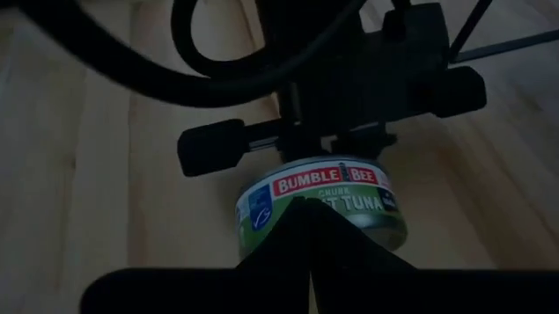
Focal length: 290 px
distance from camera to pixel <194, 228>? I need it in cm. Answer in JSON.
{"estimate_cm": 20.7}

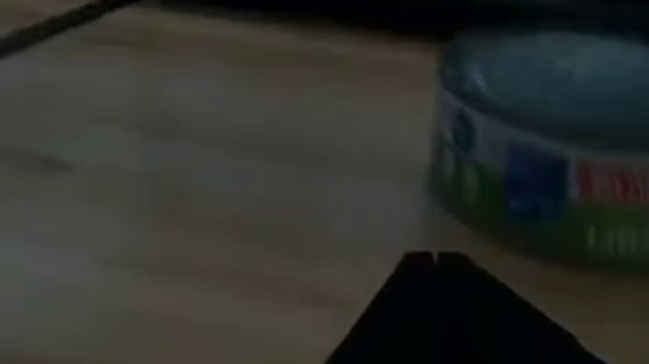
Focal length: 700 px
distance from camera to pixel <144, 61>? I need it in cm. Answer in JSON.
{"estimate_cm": 27.3}

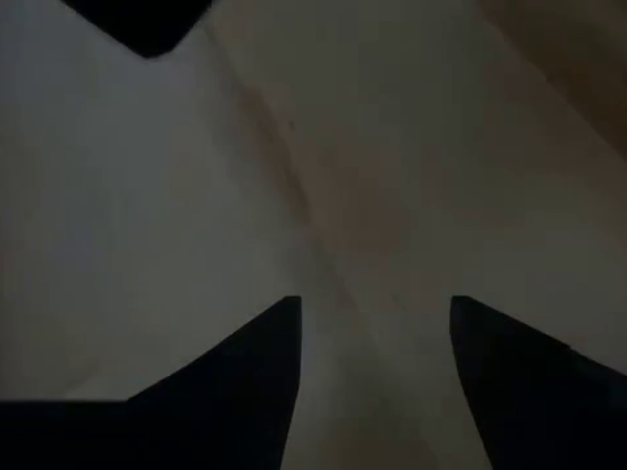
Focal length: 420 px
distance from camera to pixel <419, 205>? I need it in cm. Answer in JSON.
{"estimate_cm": 15.4}

